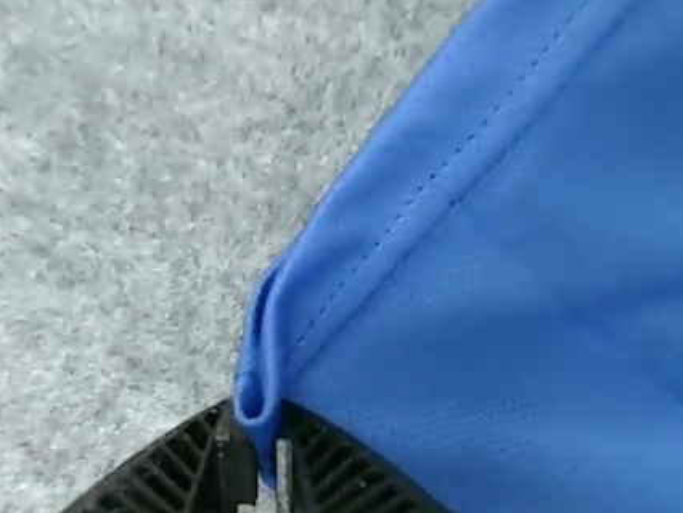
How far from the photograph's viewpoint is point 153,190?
0.410 feet

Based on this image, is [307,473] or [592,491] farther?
[592,491]

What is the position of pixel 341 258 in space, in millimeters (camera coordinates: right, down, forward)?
(0, 0, 124)

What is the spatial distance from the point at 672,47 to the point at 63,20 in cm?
9.9

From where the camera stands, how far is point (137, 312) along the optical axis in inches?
5.03

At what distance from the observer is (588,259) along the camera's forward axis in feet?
0.42

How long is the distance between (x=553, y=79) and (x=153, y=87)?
0.216ft

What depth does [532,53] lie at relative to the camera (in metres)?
0.12

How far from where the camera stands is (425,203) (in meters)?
0.12

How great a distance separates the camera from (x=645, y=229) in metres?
0.13

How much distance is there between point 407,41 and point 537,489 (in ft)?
0.27

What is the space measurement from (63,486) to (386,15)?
102mm

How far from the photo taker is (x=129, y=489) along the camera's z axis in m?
0.10

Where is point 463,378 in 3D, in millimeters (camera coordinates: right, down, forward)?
(22, 22, 131)

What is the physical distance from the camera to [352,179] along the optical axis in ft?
0.40

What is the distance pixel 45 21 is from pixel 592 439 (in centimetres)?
11.8

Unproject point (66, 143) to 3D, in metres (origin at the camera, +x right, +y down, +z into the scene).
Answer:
(-0.046, -0.019, 0.121)

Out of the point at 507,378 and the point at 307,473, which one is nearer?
the point at 307,473

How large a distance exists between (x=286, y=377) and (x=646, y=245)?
0.215 feet

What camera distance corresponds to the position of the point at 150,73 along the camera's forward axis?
0.12m
